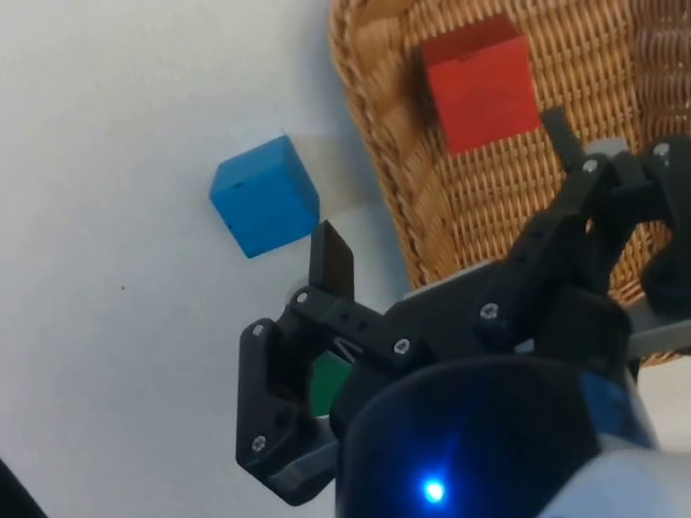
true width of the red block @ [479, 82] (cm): 4.9
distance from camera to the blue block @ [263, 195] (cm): 38.7
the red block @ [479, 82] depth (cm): 33.3
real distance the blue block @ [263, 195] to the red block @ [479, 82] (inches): 5.4
